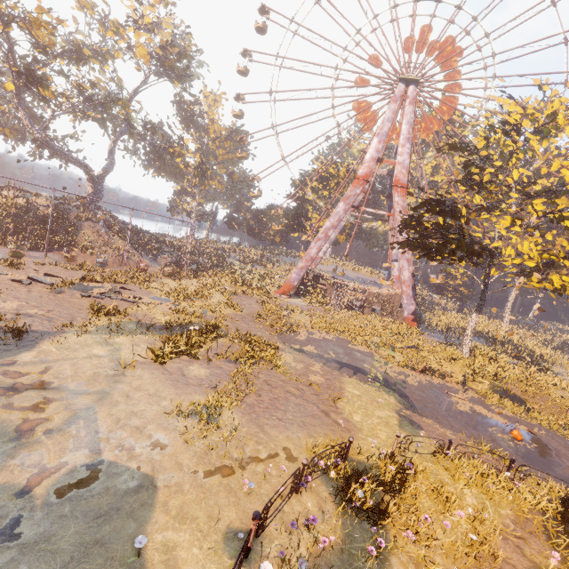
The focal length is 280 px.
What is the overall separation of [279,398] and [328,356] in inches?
322

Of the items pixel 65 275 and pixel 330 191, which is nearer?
pixel 65 275

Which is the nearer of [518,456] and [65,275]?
[518,456]

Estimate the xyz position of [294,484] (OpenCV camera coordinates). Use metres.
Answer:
(0.25, 4.82, 6.87)

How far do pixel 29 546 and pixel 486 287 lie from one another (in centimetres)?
2633

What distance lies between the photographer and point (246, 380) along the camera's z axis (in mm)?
12062

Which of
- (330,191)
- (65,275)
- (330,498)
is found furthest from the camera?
(330,191)

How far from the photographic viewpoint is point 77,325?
13383 millimetres

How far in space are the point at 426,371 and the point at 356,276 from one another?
165 ft

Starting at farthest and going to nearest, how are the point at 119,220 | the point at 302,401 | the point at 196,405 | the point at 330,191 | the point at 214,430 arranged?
1. the point at 330,191
2. the point at 119,220
3. the point at 302,401
4. the point at 196,405
5. the point at 214,430

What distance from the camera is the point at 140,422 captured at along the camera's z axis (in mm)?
8289

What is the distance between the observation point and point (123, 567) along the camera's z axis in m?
4.92

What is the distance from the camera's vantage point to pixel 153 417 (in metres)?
8.64

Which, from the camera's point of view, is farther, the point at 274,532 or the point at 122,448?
the point at 122,448

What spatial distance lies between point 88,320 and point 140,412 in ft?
26.3

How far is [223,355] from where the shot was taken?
535 inches

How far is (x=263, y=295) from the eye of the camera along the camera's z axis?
30.2 m

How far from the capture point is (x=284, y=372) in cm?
1359

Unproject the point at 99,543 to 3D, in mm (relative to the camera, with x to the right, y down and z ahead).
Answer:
(-3377, 4722, 5184)

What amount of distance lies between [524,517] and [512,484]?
51.9 inches

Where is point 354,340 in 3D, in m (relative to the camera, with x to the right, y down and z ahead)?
(6.02, 4.79, 24.55)

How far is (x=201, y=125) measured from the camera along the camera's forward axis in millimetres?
55250

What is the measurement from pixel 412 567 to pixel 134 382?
31.0 ft
